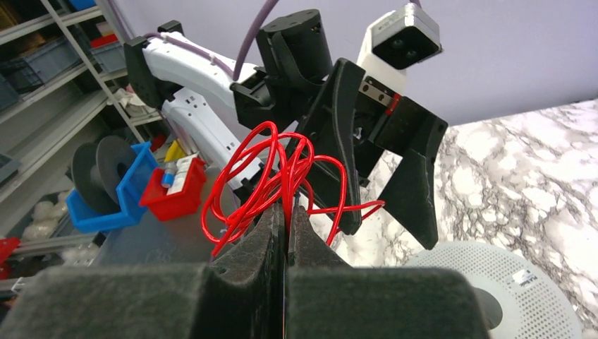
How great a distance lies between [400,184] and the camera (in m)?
0.292

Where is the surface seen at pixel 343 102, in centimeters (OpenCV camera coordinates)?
(3.1, -5.0, 22.0)

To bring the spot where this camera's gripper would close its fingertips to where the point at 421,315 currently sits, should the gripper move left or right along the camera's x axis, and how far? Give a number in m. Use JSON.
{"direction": "right", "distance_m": 0.017}

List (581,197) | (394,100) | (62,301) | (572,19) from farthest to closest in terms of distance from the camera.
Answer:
(572,19)
(581,197)
(394,100)
(62,301)

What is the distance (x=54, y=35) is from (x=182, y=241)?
232.8 centimetres

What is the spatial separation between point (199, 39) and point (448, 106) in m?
0.630

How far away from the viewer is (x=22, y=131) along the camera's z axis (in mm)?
2061

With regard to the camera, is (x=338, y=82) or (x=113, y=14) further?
(x=113, y=14)

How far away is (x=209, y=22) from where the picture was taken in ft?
2.224

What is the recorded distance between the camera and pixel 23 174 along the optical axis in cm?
172.3

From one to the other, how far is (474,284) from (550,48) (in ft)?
1.986

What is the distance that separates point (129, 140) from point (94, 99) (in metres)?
0.418

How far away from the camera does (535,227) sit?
0.501 m

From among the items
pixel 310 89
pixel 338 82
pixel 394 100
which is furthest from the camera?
pixel 310 89

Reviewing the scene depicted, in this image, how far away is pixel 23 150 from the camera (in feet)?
6.489

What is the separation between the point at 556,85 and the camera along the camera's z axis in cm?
72.8

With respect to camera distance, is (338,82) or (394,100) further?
(394,100)

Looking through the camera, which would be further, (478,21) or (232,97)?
(478,21)

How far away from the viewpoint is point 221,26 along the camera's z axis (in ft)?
2.241

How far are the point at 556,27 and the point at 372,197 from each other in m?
0.538

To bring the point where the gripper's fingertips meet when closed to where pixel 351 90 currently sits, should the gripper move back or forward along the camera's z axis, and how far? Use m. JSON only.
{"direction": "forward", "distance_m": 0.073}

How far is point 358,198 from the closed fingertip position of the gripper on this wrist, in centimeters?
7.2

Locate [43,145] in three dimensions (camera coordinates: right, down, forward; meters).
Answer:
(-1.669, -0.166, 1.960)

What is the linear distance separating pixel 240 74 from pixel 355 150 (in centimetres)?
19.8

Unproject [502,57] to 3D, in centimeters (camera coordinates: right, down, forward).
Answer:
(46.3, -26.1, 69.5)

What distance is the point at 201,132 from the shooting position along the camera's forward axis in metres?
0.528

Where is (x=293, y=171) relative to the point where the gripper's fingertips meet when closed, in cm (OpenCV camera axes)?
(0.2, -1.9, 0.3)
